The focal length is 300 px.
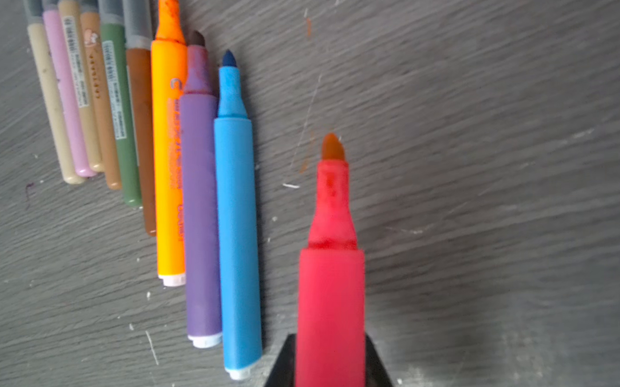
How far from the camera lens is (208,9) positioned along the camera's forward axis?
133 millimetres

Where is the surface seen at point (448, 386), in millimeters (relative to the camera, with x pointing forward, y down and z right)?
(106, 64, 50)

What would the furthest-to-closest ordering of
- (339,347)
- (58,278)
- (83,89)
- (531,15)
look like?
(58,278), (83,89), (531,15), (339,347)

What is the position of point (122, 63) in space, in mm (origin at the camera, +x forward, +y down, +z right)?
(141, -57, -86)

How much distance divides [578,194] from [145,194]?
0.545ft

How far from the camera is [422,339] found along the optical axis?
0.108 meters

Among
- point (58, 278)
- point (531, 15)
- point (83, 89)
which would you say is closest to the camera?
point (531, 15)

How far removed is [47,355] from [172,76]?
181 mm

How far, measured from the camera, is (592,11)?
0.081m

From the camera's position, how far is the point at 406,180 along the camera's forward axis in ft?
0.348

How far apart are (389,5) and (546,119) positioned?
0.211 feet

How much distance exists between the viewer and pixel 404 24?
0.335ft

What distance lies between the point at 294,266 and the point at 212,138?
0.059 meters

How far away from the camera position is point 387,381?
7.2 centimetres

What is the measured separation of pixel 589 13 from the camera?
0.081 m

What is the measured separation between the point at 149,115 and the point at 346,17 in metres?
0.094

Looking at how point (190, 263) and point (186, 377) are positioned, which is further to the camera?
point (186, 377)

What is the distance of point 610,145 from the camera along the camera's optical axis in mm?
82

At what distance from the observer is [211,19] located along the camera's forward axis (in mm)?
133

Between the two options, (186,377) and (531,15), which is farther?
(186,377)

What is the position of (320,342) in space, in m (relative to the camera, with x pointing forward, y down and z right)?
(0.066, 0.030, 0.002)

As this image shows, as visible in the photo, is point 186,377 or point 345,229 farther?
point 186,377

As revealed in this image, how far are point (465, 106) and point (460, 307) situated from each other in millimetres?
65
